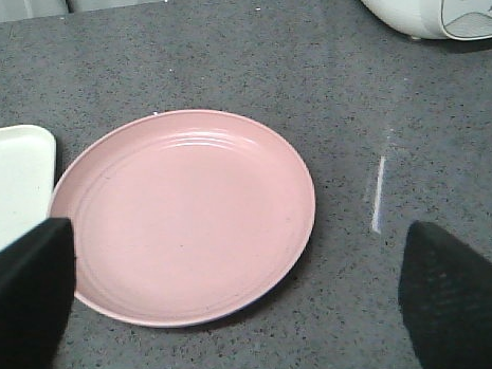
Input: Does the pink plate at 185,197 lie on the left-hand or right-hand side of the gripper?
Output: Left
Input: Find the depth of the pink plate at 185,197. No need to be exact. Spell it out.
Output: Seventeen inches
